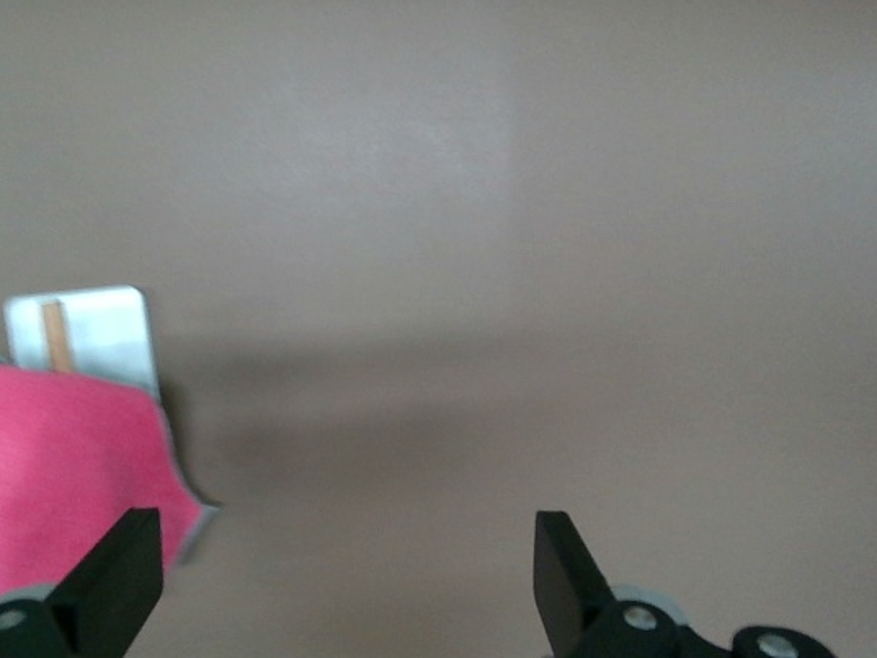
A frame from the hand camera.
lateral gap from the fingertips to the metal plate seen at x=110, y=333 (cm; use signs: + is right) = -22
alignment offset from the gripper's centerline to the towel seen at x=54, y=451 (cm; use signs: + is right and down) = (-21, 7)
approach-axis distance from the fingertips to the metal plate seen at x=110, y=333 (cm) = 34
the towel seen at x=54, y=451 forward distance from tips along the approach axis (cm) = 24
